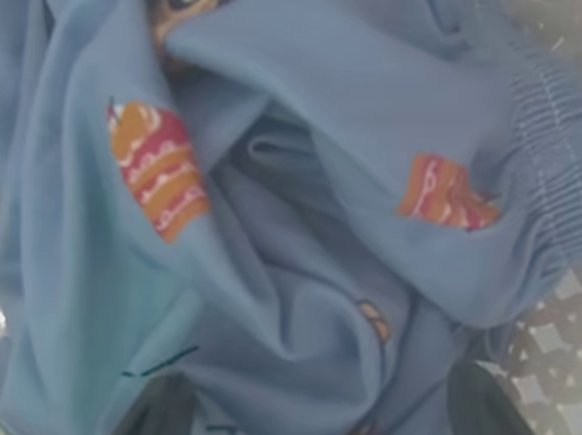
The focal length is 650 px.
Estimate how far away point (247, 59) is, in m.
0.088
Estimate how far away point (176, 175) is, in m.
0.089
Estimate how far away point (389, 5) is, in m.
0.099
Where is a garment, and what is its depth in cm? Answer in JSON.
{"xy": [287, 203], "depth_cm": 9.9}
